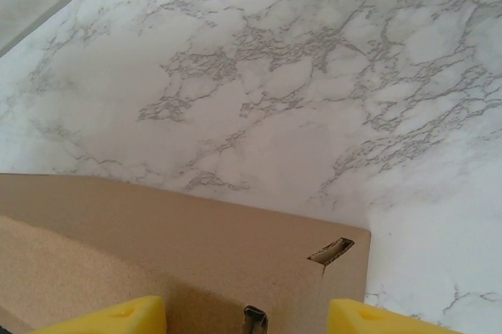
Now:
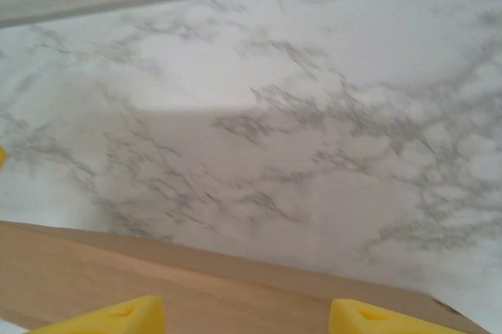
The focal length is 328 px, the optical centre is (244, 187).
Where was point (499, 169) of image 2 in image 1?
[443, 40]
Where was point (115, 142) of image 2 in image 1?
[65, 173]
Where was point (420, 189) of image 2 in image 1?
[360, 102]
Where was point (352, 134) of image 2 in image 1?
[271, 69]
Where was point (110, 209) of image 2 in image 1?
hidden
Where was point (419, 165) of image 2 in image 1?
[351, 74]
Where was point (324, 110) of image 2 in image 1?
[235, 55]
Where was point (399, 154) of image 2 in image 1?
[326, 71]
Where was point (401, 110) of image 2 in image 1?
[312, 20]
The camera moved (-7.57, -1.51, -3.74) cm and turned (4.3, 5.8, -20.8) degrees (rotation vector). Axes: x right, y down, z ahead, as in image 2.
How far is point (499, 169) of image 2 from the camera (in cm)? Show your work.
Match in image 1: (443, 40)
Lens distortion: small
With the camera's turn undone = (443, 40) rotated by (-4.3, -5.8, 20.8) degrees = (428, 143)
Shift in x = 428 - 499 = -71 px
Pixels from centre = 428 - 244 = 184 px
Depth = (focal length * move right - pixels from centre * move ahead) / shift = (328 * (-7.57) - 184 * (-3.74)) / (-71) = (-2482.96 - (-688.16)) / (-71) = -1794.8 / (-71) = 25.3 cm
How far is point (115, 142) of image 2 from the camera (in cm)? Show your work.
Match in image 1: (65, 173)
Lens distortion: small
With the camera's turn undone = (65, 173) rotated by (-4.3, -5.8, 20.8) degrees = (35, 125)
Shift in x = 35 - 115 = -80 px
Pixels from centre = 35 - 244 = -209 px
Depth = (focal length * move right - pixels from centre * move ahead) / shift = (328 * (-7.57) - (-209) * (-3.74)) / (-80) = (-2482.96 - 781.66) / (-80) = -3264.62 / (-80) = 40.8 cm
